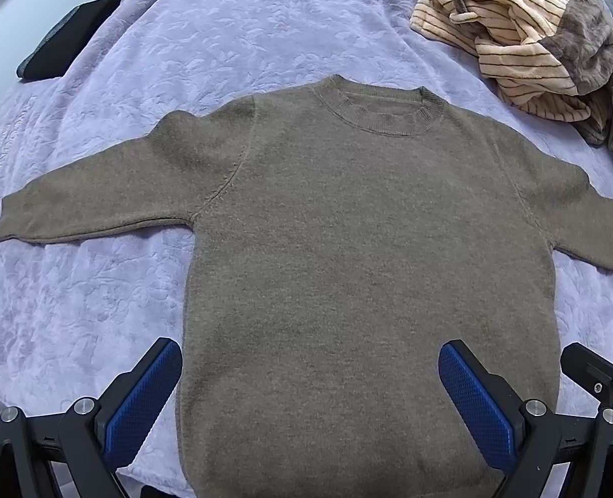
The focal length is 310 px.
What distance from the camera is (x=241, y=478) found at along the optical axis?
0.748ft

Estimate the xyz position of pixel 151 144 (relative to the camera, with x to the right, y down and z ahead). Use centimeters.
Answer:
(-20.9, -14.1, 36.0)

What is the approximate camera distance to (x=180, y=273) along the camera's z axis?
30.6 cm

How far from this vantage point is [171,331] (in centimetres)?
28.5

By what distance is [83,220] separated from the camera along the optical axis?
0.326 m

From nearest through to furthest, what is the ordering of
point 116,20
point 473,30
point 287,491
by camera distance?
1. point 287,491
2. point 473,30
3. point 116,20

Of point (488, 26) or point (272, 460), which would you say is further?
point (488, 26)

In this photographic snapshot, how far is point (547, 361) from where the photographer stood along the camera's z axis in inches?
10.02

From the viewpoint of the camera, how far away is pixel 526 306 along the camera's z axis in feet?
0.921

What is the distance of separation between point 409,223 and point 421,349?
12.9 cm

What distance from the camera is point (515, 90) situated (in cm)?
34.9

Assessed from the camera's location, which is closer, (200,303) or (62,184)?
(200,303)

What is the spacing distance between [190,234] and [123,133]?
0.689ft

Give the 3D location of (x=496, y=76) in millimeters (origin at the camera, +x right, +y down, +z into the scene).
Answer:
(296, -269, 355)

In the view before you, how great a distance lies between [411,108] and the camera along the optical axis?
14.73 inches

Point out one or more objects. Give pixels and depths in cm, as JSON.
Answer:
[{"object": "bed", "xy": [255, 11], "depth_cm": 44.9}, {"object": "sweater", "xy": [356, 261], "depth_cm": 29.6}]

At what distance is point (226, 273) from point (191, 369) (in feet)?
0.341

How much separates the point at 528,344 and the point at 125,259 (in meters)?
0.468
